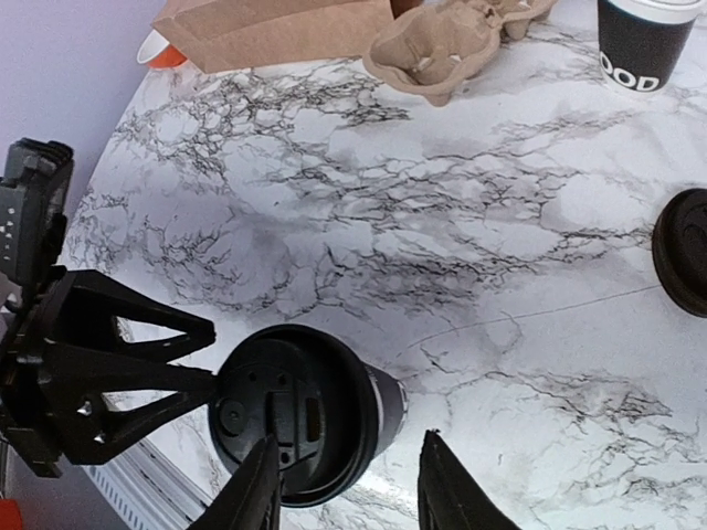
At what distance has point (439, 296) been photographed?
26.2cm

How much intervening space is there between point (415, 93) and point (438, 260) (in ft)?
0.42

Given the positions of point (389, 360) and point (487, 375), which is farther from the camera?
point (389, 360)

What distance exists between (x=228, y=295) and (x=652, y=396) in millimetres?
350

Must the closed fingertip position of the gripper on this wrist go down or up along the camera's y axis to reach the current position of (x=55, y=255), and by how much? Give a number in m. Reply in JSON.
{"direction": "up", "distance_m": 0.055}

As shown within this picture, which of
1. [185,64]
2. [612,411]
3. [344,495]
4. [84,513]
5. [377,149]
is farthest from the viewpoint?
[185,64]

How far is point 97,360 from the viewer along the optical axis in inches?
5.17

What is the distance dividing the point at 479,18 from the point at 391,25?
81mm

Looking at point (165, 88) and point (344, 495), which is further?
point (165, 88)

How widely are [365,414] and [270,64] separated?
1.384 feet

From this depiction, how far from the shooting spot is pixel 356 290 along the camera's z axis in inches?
11.39

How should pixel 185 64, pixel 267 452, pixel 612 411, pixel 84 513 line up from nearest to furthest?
pixel 267 452 → pixel 612 411 → pixel 84 513 → pixel 185 64

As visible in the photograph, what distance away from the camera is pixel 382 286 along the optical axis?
281 millimetres

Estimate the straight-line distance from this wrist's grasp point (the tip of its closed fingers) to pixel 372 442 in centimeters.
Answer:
5.3

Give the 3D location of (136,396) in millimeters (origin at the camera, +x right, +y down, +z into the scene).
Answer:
(-229, 149, 360)

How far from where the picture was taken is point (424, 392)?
0.25 meters

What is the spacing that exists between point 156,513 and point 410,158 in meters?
0.43

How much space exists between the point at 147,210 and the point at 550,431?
0.48m

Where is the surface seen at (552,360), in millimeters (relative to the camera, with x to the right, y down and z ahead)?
(135, 64, 216)

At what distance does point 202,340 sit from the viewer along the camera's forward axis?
19.2cm

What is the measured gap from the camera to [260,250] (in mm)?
340

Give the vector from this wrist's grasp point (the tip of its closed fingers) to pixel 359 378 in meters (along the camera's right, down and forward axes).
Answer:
(0.005, -0.004, 0.057)

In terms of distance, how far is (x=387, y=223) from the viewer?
0.967ft

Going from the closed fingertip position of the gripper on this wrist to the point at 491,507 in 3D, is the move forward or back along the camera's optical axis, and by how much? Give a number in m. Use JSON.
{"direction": "back", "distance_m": 0.034}

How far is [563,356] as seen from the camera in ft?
0.70

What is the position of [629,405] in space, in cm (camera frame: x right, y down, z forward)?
(18.2, 9.2, 18.4)

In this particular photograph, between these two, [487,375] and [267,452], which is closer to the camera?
[267,452]
